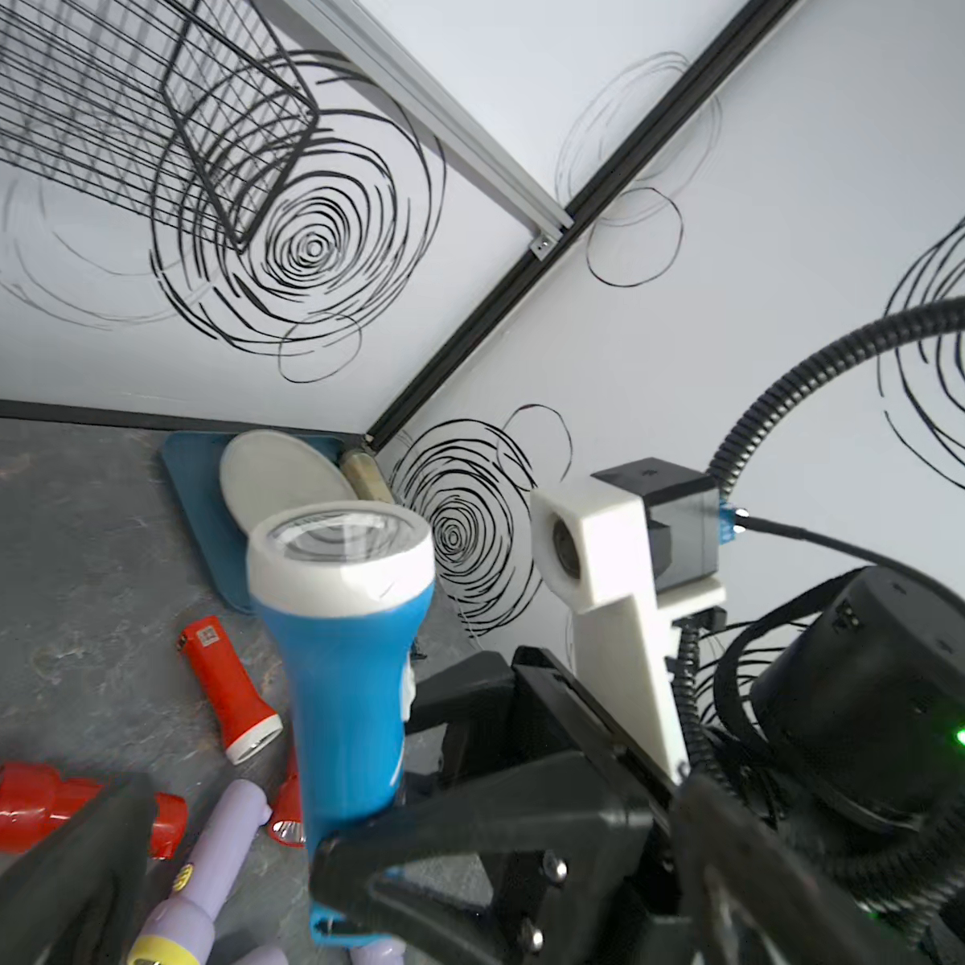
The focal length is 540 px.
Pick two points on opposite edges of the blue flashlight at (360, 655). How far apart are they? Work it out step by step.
Actual size ≈ 7.7 cm
Edge pixels: (328, 504), (392, 800)
Apparent size = √((392 - 328)² + (800 - 504)²) = 303 px
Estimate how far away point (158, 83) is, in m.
0.40
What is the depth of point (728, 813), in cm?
8.0
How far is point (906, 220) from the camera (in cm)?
53.2
